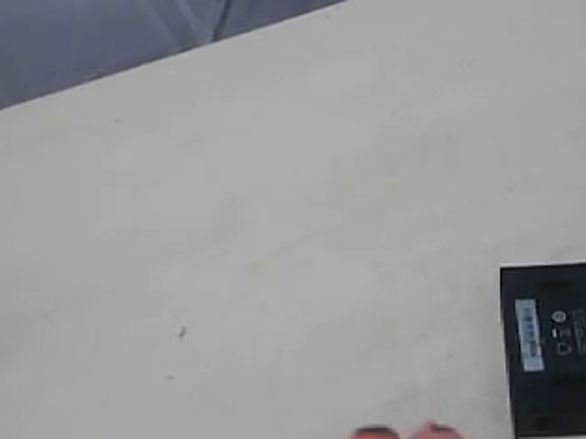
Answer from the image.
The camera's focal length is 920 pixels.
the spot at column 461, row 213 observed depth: 51 centimetres.
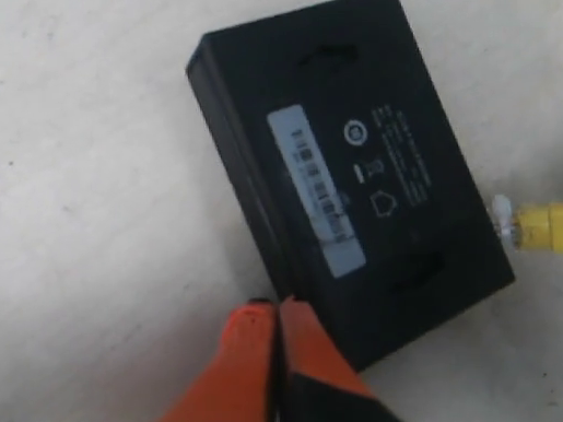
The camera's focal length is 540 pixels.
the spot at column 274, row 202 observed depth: 12 centimetres.
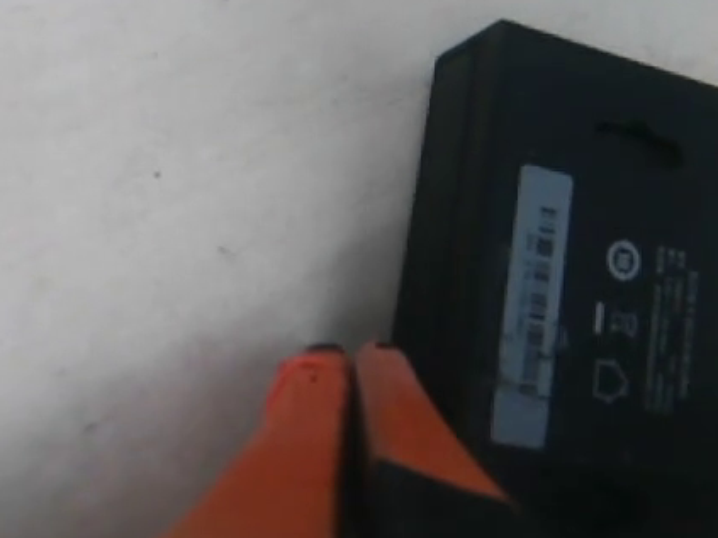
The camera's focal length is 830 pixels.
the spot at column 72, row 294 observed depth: 12 centimetres.
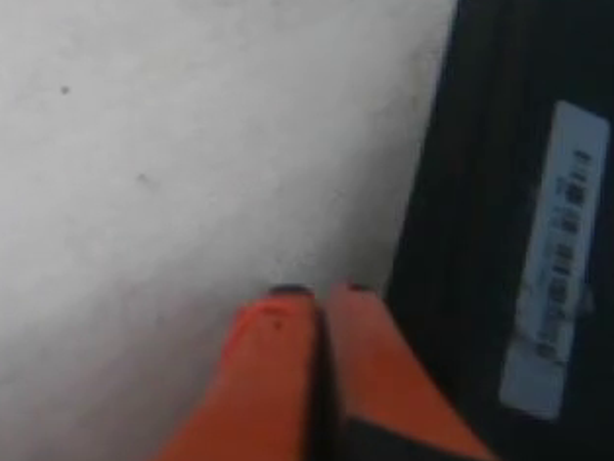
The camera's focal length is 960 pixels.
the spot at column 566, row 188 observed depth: 12 centimetres.
